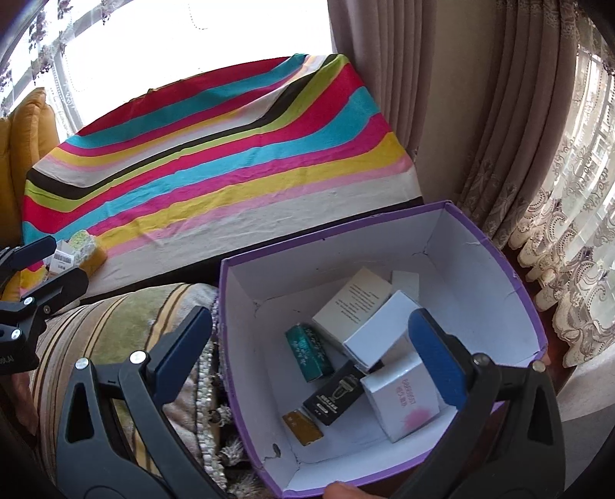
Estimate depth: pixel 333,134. 0.406 m.
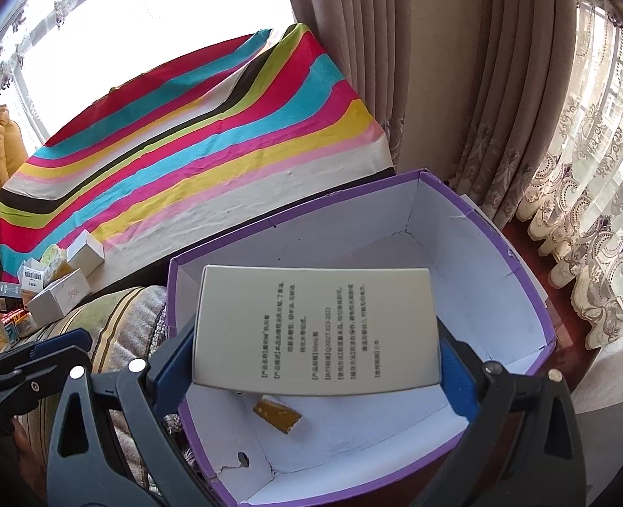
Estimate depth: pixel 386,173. 0.269 m.
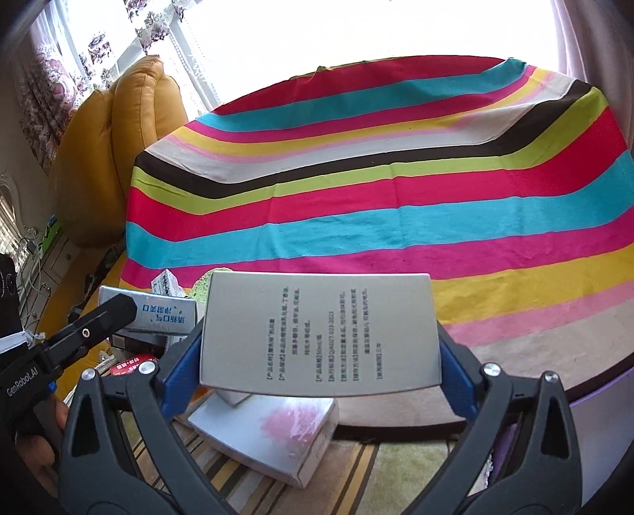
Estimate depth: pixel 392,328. 0.086 m.
